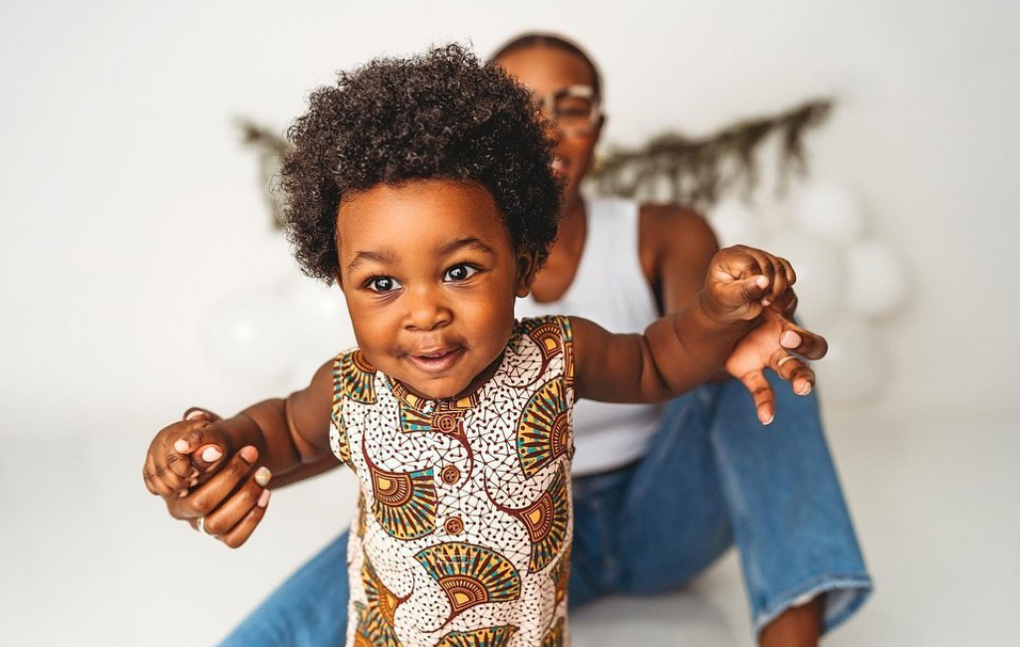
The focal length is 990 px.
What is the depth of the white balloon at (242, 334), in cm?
243.0
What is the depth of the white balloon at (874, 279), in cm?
257.2
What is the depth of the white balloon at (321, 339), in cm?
233.6
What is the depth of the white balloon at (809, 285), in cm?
242.2
